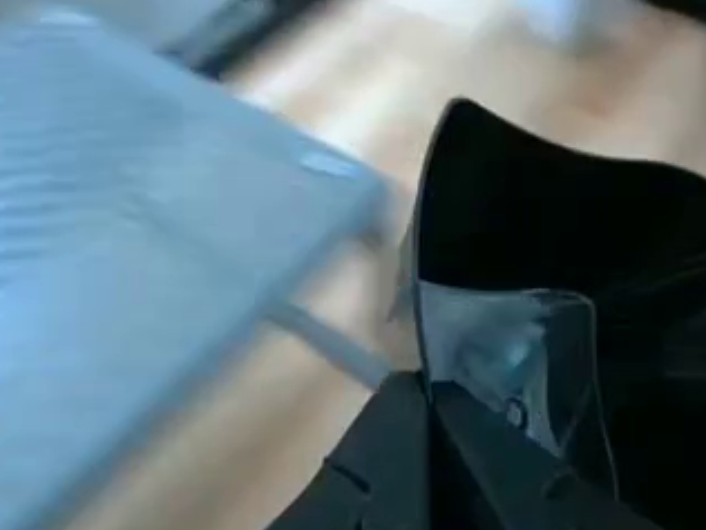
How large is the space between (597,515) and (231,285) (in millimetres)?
190

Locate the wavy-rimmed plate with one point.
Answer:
(631,356)

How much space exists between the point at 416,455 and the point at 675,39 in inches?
23.31

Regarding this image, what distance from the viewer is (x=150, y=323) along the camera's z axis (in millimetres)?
236

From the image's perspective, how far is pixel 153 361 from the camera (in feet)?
0.746

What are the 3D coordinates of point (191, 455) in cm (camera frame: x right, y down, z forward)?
(-9.0, 10.5, 39.9)

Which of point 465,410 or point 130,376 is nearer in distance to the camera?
point 465,410

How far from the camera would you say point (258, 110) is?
0.293 m

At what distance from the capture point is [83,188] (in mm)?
270

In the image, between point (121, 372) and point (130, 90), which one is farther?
point (130, 90)

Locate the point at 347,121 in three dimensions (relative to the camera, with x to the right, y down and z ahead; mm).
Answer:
(-4, -106, 543)

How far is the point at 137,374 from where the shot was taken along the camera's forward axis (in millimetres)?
225

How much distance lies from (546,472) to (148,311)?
186 mm

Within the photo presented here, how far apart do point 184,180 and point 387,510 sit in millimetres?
224

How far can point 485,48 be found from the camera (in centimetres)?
58.2

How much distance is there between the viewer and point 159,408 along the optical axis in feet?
0.728

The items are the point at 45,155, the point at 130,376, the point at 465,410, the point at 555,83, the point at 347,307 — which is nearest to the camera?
the point at 465,410

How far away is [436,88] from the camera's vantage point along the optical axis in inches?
21.89
